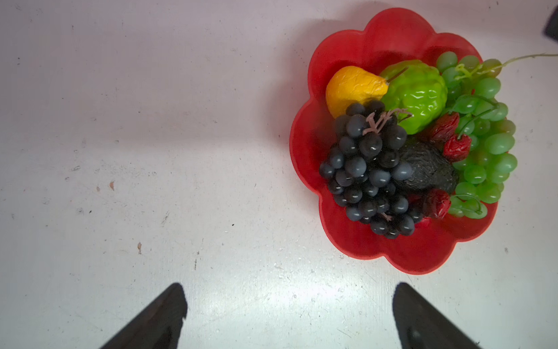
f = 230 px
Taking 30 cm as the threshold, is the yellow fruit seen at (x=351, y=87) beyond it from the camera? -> no
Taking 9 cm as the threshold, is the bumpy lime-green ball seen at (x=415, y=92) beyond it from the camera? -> yes
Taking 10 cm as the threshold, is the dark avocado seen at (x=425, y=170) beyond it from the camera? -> yes
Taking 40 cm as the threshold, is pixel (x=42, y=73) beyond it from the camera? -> no
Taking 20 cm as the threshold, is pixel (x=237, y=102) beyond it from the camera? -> yes
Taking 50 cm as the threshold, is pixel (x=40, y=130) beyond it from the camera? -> no
